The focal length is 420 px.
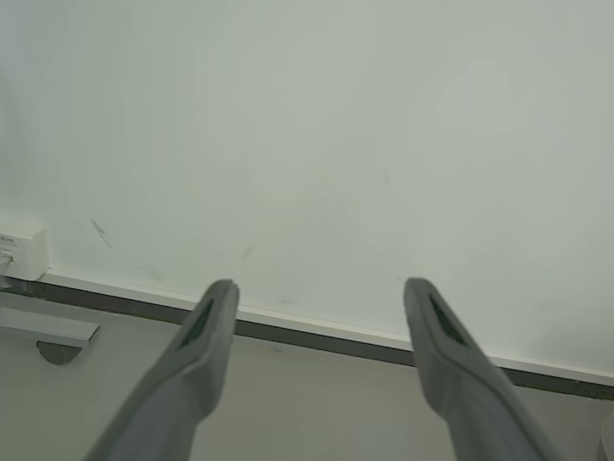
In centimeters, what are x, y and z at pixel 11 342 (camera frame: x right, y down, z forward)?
(-50.8, 19.2, 68.5)

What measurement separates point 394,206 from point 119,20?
0.487 m

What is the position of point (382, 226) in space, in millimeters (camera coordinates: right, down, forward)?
(128, -6, 698)

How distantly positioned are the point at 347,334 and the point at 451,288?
212 millimetres

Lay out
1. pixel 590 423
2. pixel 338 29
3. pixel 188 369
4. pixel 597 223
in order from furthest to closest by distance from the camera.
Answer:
pixel 590 423 > pixel 597 223 > pixel 338 29 > pixel 188 369

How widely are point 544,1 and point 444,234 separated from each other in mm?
353

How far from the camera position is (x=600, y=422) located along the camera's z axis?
77.3 cm

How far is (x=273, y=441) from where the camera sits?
622mm

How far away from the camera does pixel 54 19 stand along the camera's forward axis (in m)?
0.591

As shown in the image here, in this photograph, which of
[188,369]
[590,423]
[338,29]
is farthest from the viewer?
[590,423]

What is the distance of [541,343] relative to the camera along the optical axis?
0.786m

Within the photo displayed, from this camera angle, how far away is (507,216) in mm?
677

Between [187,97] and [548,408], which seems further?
[548,408]

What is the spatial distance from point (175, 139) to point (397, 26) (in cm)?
36.4

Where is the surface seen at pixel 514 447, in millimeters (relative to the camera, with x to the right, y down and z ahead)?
(32, 33, 60)

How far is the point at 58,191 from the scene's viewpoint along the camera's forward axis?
2.298ft

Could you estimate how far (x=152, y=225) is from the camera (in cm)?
71.9

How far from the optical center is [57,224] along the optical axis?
2.386ft

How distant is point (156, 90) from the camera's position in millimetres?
625

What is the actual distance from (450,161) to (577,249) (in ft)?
0.927

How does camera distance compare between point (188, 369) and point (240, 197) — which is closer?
point (188, 369)

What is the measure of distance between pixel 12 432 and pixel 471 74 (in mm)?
825

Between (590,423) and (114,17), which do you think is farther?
(590,423)
